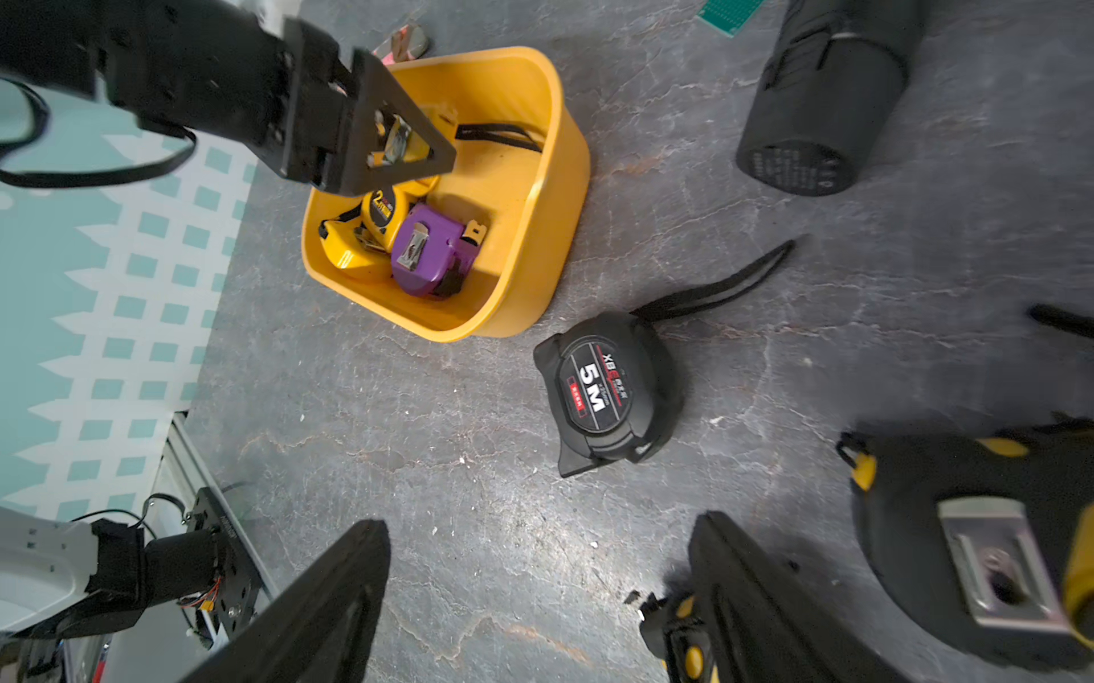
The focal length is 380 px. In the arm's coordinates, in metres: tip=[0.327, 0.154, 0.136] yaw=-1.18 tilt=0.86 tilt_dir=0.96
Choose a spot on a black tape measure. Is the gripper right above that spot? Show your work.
Black tape measure: pixel (605, 366)
Where the gripper would land: (672, 485)
Error right in the picture ≈ -0.016 m
Error up in the picture ≈ 0.054 m
Picture right, in the arm's axes = (cos(yaw), sin(yaw)) = (cos(-1.18), sin(-1.18)) = (0.381, -0.925)
Picture up, in the arm's axes = (-sin(yaw), cos(yaw)) = (0.925, 0.381)
Move = error right × picture right + error up × picture up = -0.016 × (0.381, -0.925) + 0.054 × (0.925, 0.381) = (0.044, 0.035) m
New position = tip + move = (0.327, 0.154) + (0.044, 0.035) = (0.371, 0.189) m
Distance to move = √(0.044² + 0.035²) = 0.056 m
Lined up (within 0.02 m)? 0.056 ≥ 0.02, so no
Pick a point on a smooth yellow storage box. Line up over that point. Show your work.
Smooth yellow storage box: pixel (514, 188)
Where the gripper would land: (672, 485)
Error right in the picture ≈ -0.102 m
Error up in the picture ≈ 0.193 m
Picture right, in the arm's axes = (cos(yaw), sin(yaw)) = (cos(-1.18), sin(-1.18)) = (0.381, -0.925)
Picture up, in the arm's axes = (-sin(yaw), cos(yaw)) = (0.925, 0.381)
Move = error right × picture right + error up × picture up = -0.102 × (0.381, -0.925) + 0.193 × (0.925, 0.381) = (0.140, 0.168) m
New position = tip + move = (0.327, 0.154) + (0.140, 0.168) = (0.467, 0.322) m
Distance to move = √(0.140² + 0.168²) = 0.219 m
Already lined up (within 0.02 m)? 0.219 ≥ 0.02, so no
